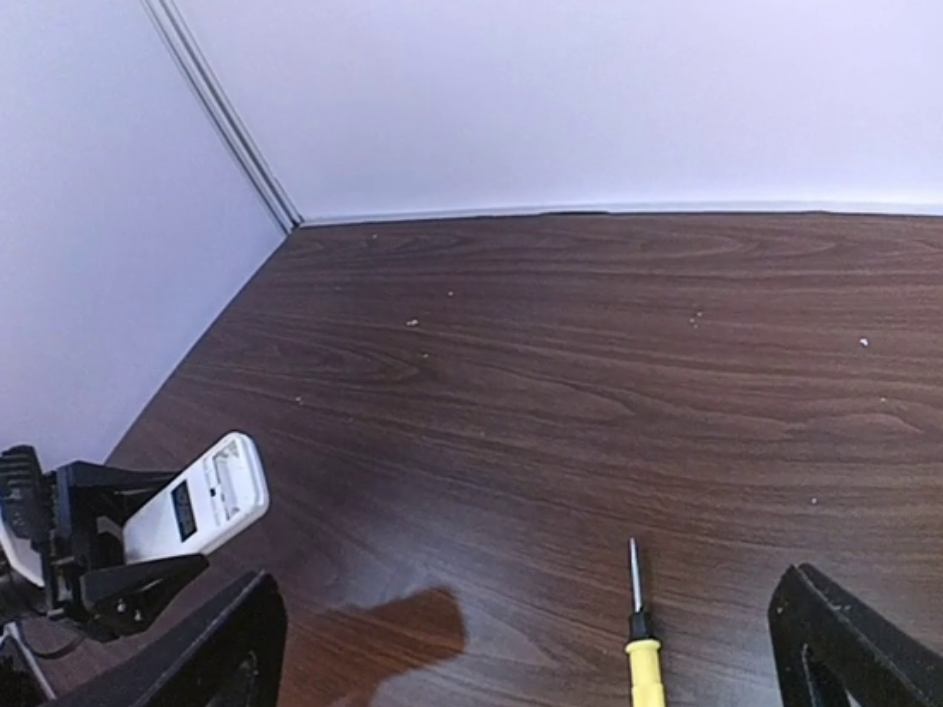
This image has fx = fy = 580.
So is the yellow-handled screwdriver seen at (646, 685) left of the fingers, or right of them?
The yellow-handled screwdriver seen at (646, 685)? right.
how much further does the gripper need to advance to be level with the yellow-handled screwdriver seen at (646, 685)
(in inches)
3.6 inches from the fingertips.
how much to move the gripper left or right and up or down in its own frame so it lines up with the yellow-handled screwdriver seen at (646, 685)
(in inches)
Move the gripper 2.5 inches to the right and 7.9 inches down.
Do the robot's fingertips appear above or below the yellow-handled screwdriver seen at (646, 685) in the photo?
The robot's fingertips appear above the yellow-handled screwdriver seen at (646, 685) in the photo.
